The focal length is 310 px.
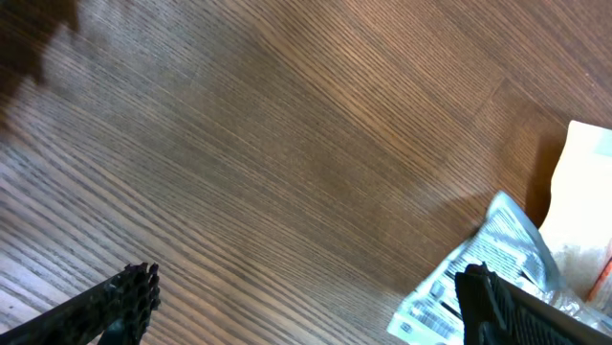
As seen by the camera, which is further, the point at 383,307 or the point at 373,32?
the point at 383,307

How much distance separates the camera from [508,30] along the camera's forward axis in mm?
227

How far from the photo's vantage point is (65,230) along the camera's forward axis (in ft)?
0.633

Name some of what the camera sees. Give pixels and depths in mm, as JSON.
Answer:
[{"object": "packet", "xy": [512, 242], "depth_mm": 248}]

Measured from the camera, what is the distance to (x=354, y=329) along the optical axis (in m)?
0.235

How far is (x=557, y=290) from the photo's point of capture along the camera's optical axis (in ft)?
0.858

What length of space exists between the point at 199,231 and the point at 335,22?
166 millimetres

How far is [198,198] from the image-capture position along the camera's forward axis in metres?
0.204

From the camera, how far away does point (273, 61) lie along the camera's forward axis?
0.663ft

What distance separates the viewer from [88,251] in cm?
19.7

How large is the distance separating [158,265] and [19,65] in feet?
0.471

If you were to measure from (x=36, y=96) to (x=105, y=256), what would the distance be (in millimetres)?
105

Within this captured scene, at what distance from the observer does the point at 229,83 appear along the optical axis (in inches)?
7.84

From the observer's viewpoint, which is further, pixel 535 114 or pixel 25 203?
pixel 535 114

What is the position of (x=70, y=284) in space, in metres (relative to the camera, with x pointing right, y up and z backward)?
(-0.152, -0.071, -0.197)

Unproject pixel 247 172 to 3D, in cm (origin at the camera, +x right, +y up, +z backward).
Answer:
(-4.0, 0.1, -20.8)

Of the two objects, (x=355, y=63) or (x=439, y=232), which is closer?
(x=355, y=63)

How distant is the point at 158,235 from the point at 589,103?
34.2 centimetres
